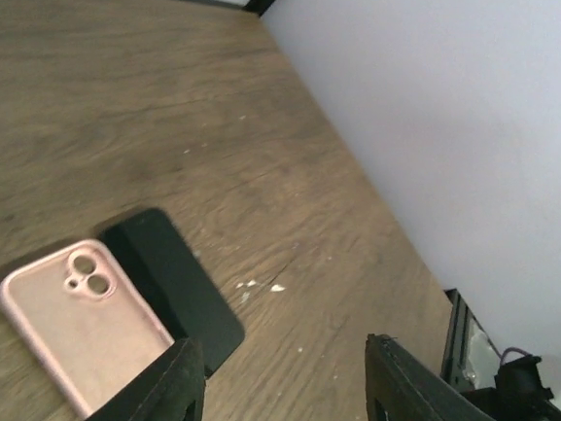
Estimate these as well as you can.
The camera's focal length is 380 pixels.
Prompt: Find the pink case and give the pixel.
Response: [79, 319]

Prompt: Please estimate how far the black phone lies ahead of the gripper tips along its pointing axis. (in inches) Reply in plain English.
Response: 7.9 inches along the approach axis.

